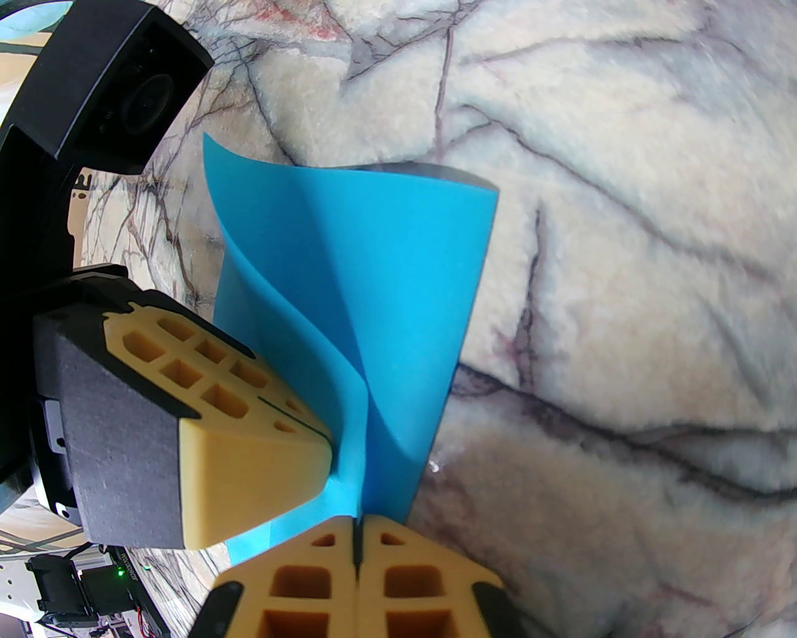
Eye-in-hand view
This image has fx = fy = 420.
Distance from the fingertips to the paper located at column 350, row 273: 60 millimetres.
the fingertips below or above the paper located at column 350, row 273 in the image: Below.
